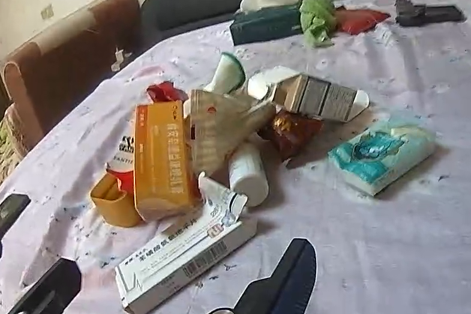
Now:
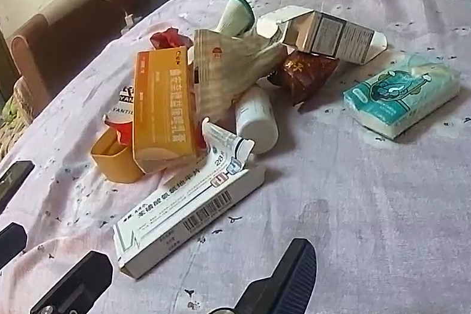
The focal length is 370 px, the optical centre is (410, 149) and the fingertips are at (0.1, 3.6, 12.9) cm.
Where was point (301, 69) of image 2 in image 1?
[289, 128]
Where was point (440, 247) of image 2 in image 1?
[415, 294]
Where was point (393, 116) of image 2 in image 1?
[373, 175]
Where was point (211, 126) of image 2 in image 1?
[207, 181]
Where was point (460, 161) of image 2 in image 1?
[434, 216]
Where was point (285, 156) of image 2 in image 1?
[275, 210]
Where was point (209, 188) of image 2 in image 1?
[205, 238]
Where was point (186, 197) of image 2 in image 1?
[184, 245]
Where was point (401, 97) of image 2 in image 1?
[380, 157]
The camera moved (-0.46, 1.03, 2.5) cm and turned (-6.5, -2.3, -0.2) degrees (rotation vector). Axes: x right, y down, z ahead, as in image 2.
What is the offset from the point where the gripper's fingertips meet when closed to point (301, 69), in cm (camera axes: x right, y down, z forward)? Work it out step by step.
Same point in image 1: (289, 128)
Lens distortion: too large to triangulate
Depth by eye: about 28.9 cm
Right of the camera: about -8.9 cm
Down from the camera: about -6.6 cm
Offset = (right, down, depth) - fingertips = (-8.9, -6.6, 28.9) - (0.1, 3.6, 12.9) = (-9.0, -10.2, 16.0) cm
Between the fingers? no
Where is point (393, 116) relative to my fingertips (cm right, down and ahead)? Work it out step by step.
Same point in image 1: (373, 175)
Lens distortion: small
Without the rotation = (373, 175) rotated by (6.5, 2.3, 0.2) degrees = (388, 133)
Disparity in y = 133 - 116 = 17 px
Pixels from centre = 133 - 149 = -16 px
Depth = (focal length * move down - pixels from centre * move ahead) / disparity = (370 * 1.03 - (-16) * 2.5) / 17 = (381.1 - (-40)) / 17 = 421.1 / 17 = 24.8 cm
Right of the camera = (x - centre x) * depth / focal length = (393 - 410) * 24.8 / 370 = -1.1 cm
Down from the camera = (y - centre y) * depth / focal length = (116 - 149) * 24.8 / 370 = -2.2 cm
Offset = (right, down, depth) - fingertips = (-1.1, -2.2, 24.8) - (0.1, 3.6, 12.9) = (-1.2, -5.8, 11.9) cm
Between the fingers? no
